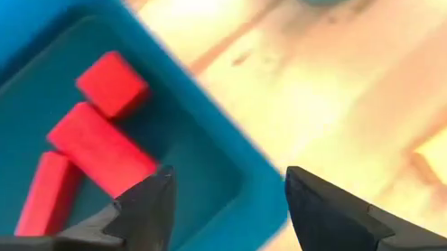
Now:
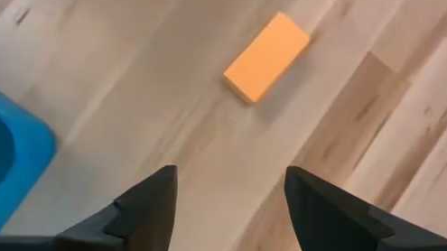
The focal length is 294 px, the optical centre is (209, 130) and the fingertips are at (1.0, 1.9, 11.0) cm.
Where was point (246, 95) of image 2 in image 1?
[436, 174]
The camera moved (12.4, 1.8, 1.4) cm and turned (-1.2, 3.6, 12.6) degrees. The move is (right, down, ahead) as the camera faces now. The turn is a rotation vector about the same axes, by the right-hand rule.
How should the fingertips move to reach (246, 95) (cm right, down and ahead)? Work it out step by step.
In image 1: (436, 174)
Lens distortion: small
With the camera's turn undone = (436, 174) rotated by (1.2, -3.6, -12.6) degrees = (411, 120)
Shift in x = 411 - 246 = 165 px
Pixels from centre = 411 - 209 = 202 px
Depth = (focal length × move right - pixels from centre × move ahead) / shift = (294 × 12.4 - 202 × 1.4) / 165 = (3645.6 - 282.8) / 165 = 3362.8 / 165 = 20.4 cm
Right of the camera = (x - centre x) × depth / focal length = (246 - 209) × 20.4 / 294 = 2.6 cm
Down from the camera = (y - centre y) × depth / focal length = (95 - 130) × 20.4 / 294 = -2.4 cm
From the fingertips = (right, down, depth) - fingertips = (2.6, -2.4, 20.4) - (1.0, 1.9, 11.0) = (1.6, -4.3, 9.4) cm
Would the fingertips close on that exact spot? no
